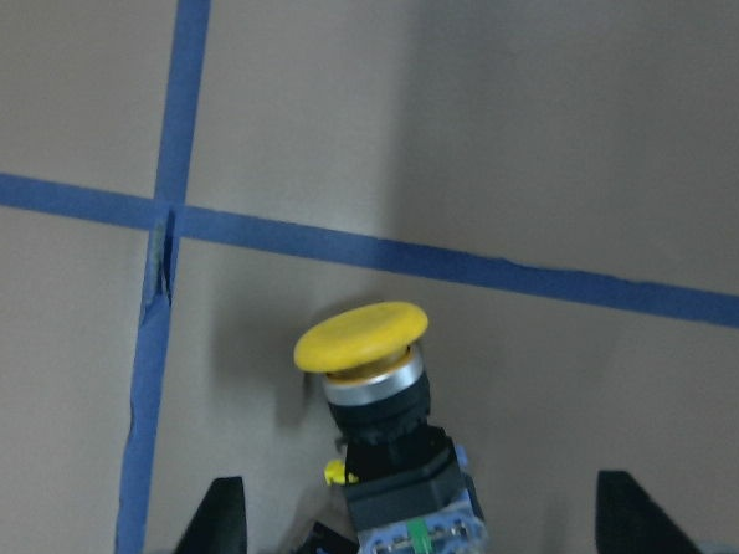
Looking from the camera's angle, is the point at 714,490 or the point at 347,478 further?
the point at 714,490

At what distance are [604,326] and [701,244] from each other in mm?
39

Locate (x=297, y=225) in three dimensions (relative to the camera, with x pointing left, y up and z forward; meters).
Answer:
(0.023, 0.016, 0.181)

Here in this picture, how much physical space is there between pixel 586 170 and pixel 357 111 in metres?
0.07

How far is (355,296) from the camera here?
18.4 centimetres

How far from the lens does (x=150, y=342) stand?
187 millimetres

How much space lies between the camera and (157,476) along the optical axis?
0.19 meters

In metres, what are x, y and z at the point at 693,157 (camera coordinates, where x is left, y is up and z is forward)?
(-0.100, 0.037, 0.177)

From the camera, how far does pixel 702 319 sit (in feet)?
0.59

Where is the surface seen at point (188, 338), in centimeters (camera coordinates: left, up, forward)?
(5.9, -2.0, 18.7)

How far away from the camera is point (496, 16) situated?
17.4cm

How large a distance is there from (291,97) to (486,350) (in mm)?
101

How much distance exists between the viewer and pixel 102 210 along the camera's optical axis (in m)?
0.18

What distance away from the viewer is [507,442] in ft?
0.62

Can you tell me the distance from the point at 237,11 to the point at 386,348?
0.11 metres

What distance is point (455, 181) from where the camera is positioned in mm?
179

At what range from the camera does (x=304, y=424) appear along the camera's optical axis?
190 mm

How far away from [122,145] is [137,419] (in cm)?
8.9

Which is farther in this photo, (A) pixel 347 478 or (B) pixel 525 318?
(B) pixel 525 318

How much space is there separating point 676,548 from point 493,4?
150mm
